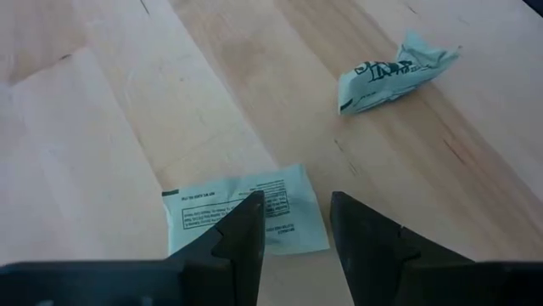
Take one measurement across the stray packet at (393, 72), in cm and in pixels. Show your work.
True size ~ 4.6 cm
Edges: (338, 109), (432, 47)
Apparent size = sqrt((432 - 338)**2 + (109 - 47)**2) = 113 px
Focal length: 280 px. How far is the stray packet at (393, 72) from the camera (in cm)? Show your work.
Distance from the camera = focal length * true size / apparent size = 280 * 4.6 / 113 = 11.4 cm
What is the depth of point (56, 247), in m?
0.112
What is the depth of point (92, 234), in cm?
11.2
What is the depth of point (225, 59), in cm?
12.9
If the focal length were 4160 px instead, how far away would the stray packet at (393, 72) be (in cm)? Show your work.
Distance from the camera = focal length * true size / apparent size = 4160 * 4.6 / 113 = 169.3 cm
